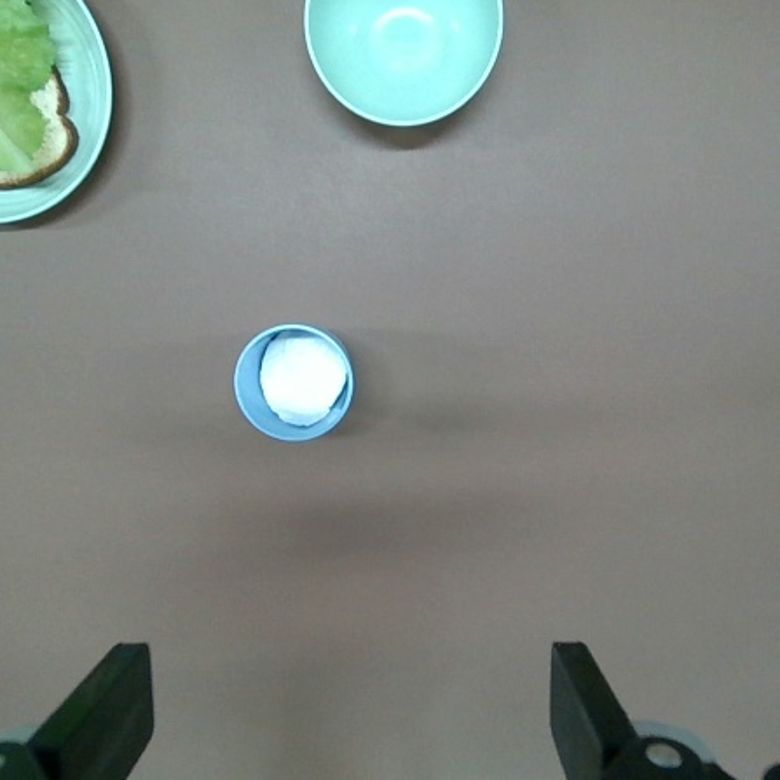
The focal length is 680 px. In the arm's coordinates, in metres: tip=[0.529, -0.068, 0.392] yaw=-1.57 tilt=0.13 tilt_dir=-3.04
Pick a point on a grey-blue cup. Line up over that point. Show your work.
Grey-blue cup: pixel (342, 403)
Going straight down, the gripper lands at: (376, 370)
Error right in the picture ≈ -0.024 m
Error up in the picture ≈ -0.015 m
Picture right, in the arm's axes = (cos(yaw), sin(yaw)) = (cos(-1.57), sin(-1.57)) = (0.001, -1.000)
Picture up, in the arm's axes = (-sin(yaw), cos(yaw)) = (1.000, 0.001)
Move = error right * picture right + error up * picture up = -0.024 * (0.001, -1.000) + (-0.015) * (1.000, 0.001) = (-0.015, 0.024) m
New position = tip + move = (0.529, -0.068) + (-0.015, 0.024) = (0.514, -0.044) m
Distance to move = sqrt((-0.015)^2 + 0.024^2) = 0.028 m
Lined up to begin with (within 0.02 m)? 0.028 >= 0.02, so no
